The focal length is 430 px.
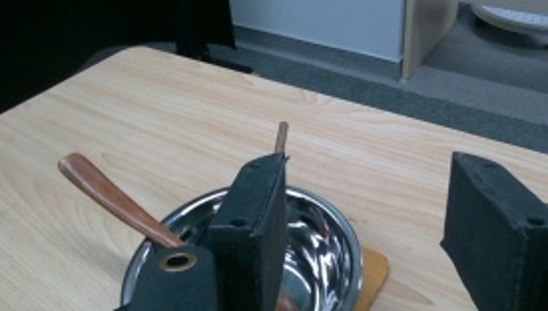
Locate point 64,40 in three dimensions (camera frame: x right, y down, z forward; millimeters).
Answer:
(-659, -366, 1480)

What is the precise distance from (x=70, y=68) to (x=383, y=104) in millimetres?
1058

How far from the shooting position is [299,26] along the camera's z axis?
1.741 m

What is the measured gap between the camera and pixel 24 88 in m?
1.453

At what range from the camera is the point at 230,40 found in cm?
159.9

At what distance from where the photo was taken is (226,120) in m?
0.455

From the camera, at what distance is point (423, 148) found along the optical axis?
0.383 m

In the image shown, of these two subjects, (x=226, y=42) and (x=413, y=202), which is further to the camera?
(x=226, y=42)

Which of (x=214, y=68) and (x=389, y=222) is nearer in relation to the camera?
(x=389, y=222)

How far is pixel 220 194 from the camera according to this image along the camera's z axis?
29.9cm

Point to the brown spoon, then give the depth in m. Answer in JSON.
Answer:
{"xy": [124, 204], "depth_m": 0.280}

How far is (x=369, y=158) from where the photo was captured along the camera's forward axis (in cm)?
38.3

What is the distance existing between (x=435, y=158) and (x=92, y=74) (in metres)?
0.425

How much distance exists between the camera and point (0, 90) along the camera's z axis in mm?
1395

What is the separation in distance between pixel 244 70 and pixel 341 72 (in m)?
0.391

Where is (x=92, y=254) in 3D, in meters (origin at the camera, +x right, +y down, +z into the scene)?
(-0.133, 0.073, 0.340)

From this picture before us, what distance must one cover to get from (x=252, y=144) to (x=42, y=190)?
0.607 feet

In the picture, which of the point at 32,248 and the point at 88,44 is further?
the point at 88,44
